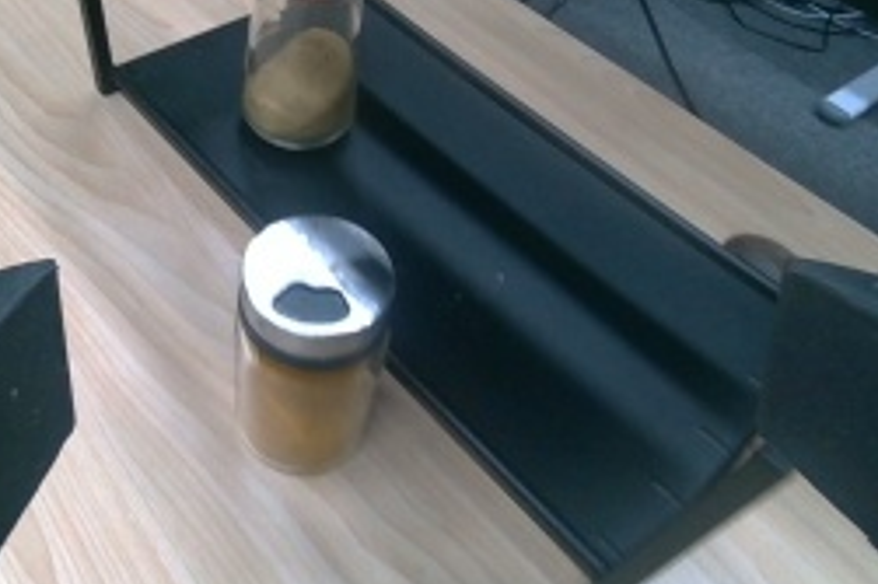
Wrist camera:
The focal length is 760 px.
Input: If you crop this photo from the top edge downward, is the silver shaker lid the last of the two to be cut away, compared with the white-capped jar?
A. yes B. no
Output: A. yes
Input: If the image is read out row by row starting from the top, is the white-capped jar reached before the silver shaker lid?
A. yes B. no
Output: A. yes
Input: What sign is the white-capped jar's horizontal offset from centre if rightward counts as positive, negative or positive?
A. positive B. negative
Output: B. negative
